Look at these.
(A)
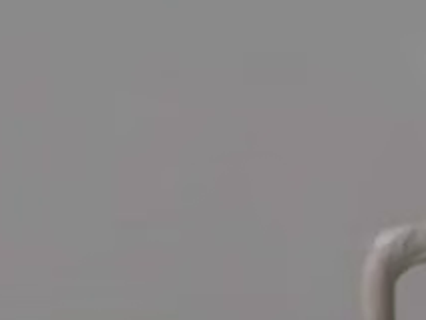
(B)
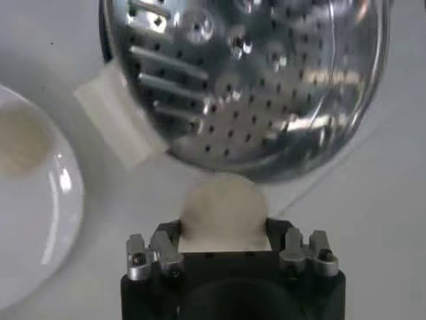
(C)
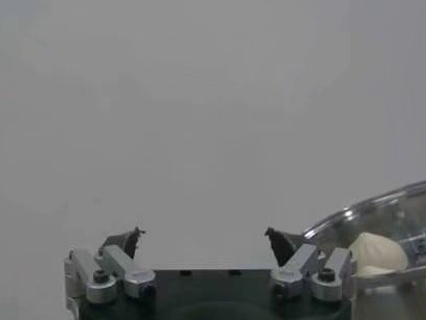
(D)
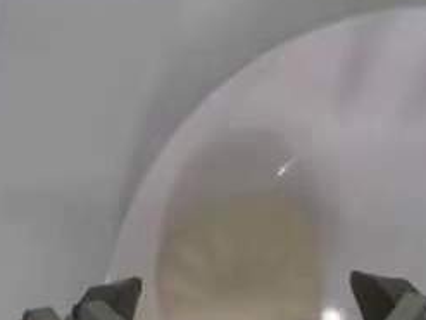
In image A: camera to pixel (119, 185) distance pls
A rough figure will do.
53 cm.
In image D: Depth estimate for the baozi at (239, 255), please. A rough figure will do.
29 cm.
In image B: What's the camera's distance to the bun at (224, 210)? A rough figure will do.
23 cm.
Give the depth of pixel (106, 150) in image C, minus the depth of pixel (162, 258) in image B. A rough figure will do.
51 cm.
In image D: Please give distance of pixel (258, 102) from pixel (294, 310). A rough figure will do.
10 cm.
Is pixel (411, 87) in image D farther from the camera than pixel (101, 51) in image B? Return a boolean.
False
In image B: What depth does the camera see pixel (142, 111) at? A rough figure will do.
25 cm.
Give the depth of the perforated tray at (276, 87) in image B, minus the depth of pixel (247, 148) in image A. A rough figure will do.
-17 cm.
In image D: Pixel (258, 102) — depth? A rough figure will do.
28 cm.
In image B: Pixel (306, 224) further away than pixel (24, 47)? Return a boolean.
True
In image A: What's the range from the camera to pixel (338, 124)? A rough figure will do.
52 cm.
